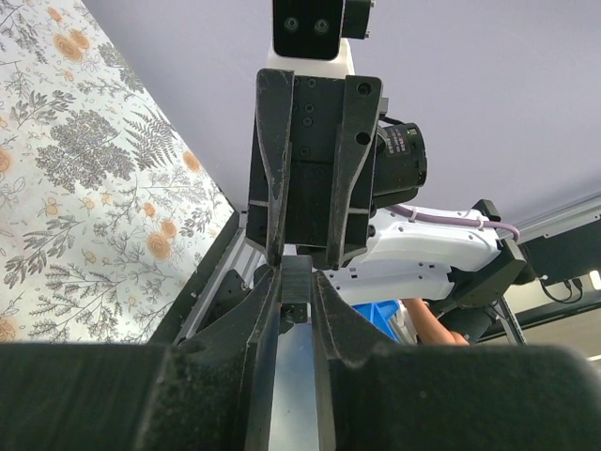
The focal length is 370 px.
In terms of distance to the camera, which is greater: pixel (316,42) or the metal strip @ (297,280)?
pixel (316,42)

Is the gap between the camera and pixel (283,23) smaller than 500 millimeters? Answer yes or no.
yes

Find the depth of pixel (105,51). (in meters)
0.574 meters

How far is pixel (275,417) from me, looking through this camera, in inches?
22.1 inches

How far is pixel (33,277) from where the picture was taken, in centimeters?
33.8 centimeters

